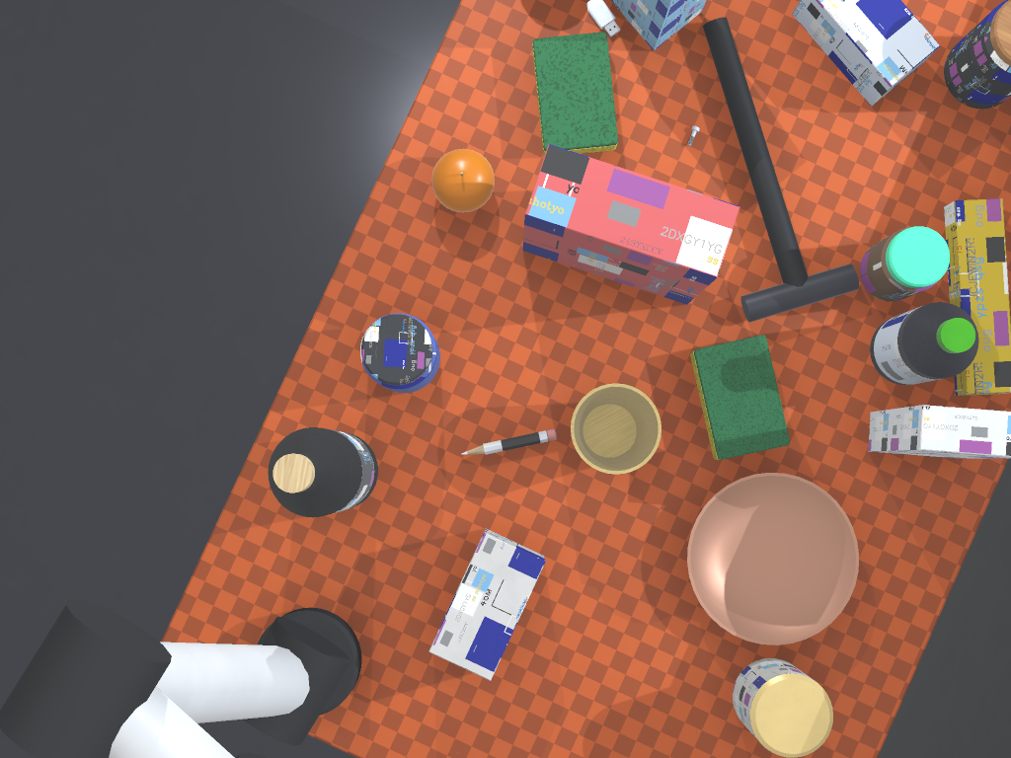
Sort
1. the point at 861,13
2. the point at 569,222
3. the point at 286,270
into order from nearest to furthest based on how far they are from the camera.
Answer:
the point at 569,222 < the point at 861,13 < the point at 286,270

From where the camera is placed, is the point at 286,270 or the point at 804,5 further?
the point at 286,270

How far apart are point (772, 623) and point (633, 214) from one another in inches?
17.09

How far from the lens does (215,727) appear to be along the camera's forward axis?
2270 millimetres

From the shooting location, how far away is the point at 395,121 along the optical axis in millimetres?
2325

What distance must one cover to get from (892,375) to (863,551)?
0.173m

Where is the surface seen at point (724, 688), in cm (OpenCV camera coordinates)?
(21.1, 29.8, 138.3)

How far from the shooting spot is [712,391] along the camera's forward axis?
1.365 m

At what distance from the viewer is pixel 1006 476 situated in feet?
6.514

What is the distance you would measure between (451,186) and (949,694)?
972 mm

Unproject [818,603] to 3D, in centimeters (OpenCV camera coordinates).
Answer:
(30.0, 21.5, 137.3)

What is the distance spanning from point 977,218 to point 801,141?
184 mm

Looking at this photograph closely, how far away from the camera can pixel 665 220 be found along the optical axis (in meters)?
1.203

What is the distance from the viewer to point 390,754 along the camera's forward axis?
1.380 m

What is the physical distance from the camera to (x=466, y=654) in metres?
1.305

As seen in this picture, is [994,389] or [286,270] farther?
[286,270]

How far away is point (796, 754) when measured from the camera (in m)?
1.271
